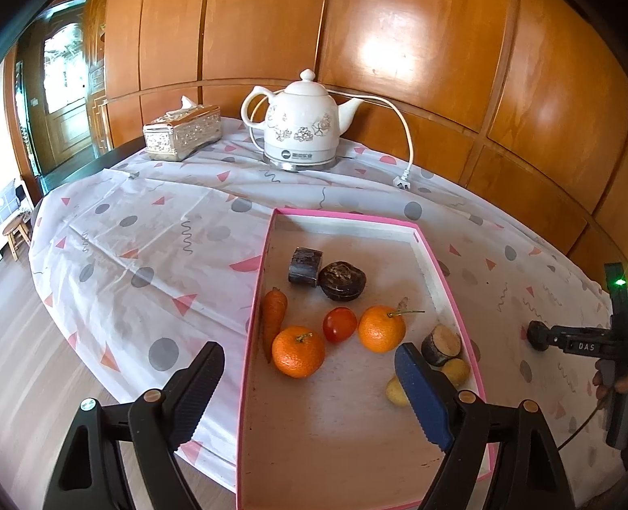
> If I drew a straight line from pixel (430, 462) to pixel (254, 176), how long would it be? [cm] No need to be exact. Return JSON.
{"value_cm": 45}
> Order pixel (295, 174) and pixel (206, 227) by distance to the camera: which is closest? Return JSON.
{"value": "pixel (206, 227)"}
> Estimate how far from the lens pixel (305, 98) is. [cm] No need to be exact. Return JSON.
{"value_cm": 38}
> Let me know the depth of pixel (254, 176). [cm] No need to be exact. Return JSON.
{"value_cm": 41}
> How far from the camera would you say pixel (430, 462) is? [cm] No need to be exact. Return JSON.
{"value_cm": 13}
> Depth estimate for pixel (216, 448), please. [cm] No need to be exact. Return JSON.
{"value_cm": 14}
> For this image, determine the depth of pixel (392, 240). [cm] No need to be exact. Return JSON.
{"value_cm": 32}
